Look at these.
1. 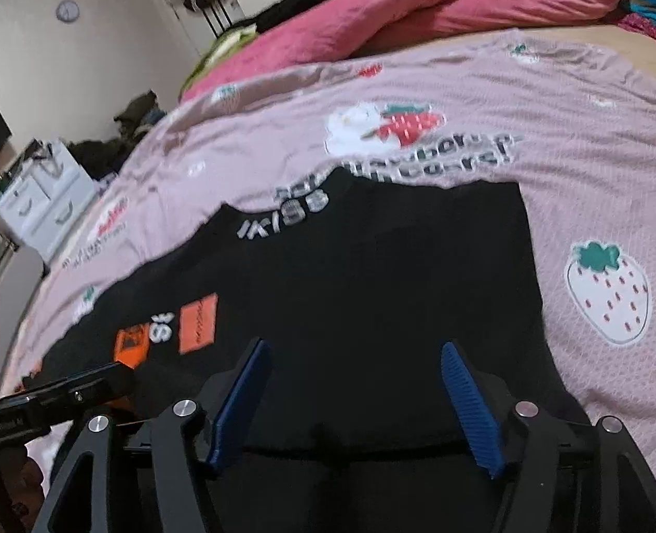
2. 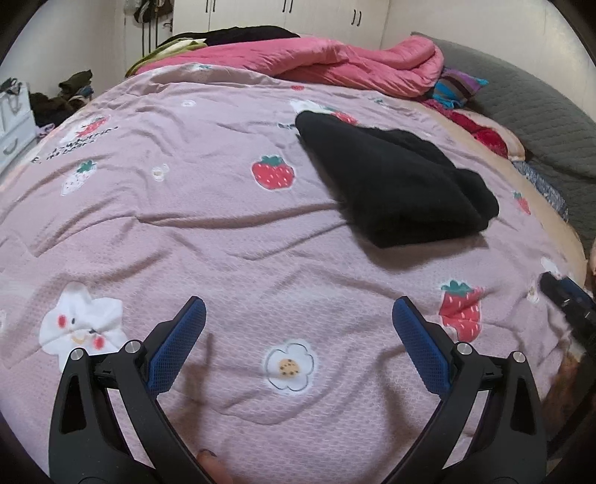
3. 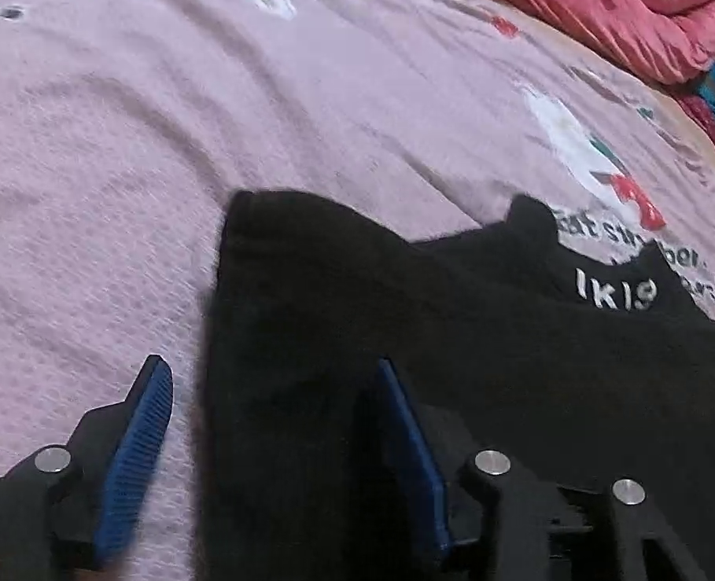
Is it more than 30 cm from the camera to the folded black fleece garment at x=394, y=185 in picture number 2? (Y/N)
N.
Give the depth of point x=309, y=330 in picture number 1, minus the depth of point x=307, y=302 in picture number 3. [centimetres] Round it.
5 cm.
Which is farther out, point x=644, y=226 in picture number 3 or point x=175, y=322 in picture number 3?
Point x=644, y=226 in picture number 3.
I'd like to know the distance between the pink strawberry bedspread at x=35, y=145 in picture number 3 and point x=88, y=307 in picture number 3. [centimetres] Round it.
7 cm.
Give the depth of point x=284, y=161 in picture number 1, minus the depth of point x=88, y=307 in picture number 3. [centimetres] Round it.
26 cm.
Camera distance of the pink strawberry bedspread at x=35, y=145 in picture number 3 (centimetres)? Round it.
14 cm.
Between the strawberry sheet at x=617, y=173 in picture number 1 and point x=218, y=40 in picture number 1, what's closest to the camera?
The strawberry sheet at x=617, y=173 in picture number 1.
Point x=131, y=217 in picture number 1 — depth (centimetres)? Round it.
48 cm.
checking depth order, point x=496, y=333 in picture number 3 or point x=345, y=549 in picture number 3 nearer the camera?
Point x=345, y=549 in picture number 3.
